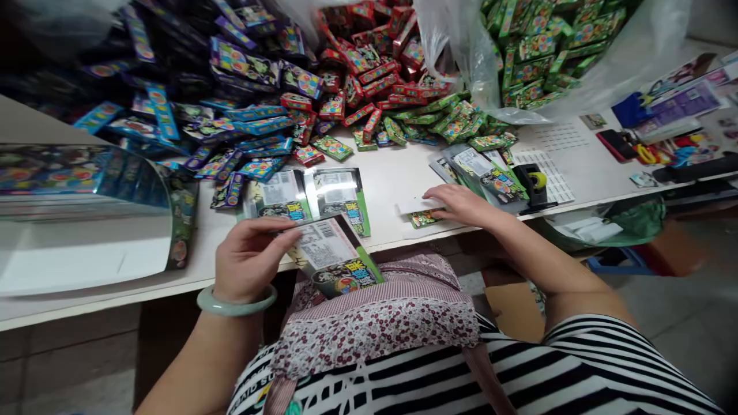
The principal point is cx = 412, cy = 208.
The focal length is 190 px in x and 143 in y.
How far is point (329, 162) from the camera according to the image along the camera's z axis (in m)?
0.40

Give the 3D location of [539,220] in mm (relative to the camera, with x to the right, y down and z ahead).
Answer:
(363, 44, 529)

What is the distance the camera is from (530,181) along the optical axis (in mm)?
428

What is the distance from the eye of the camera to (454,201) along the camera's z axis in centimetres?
30.5

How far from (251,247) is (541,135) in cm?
78.9

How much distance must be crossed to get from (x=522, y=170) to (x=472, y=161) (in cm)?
12.1

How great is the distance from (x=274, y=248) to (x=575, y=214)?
82.8cm

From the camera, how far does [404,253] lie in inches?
17.83

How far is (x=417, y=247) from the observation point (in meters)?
0.48

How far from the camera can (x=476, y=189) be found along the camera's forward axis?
418mm

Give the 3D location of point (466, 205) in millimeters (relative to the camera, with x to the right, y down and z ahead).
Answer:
(89, -7, 304)

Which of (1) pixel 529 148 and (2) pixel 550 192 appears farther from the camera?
(1) pixel 529 148

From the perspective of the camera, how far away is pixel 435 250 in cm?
53.0

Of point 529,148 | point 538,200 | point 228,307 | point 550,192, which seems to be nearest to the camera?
point 228,307

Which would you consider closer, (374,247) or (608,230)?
(374,247)

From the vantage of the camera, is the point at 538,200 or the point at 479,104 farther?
the point at 538,200

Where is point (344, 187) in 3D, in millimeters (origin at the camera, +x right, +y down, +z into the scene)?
(-139, -60, 380)

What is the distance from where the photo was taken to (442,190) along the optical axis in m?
0.32

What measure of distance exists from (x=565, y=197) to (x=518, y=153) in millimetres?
205

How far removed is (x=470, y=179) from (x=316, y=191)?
330mm

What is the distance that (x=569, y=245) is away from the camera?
553 mm

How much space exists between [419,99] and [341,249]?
404 mm

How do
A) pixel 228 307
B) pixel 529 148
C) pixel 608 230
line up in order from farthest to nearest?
pixel 608 230 > pixel 529 148 > pixel 228 307
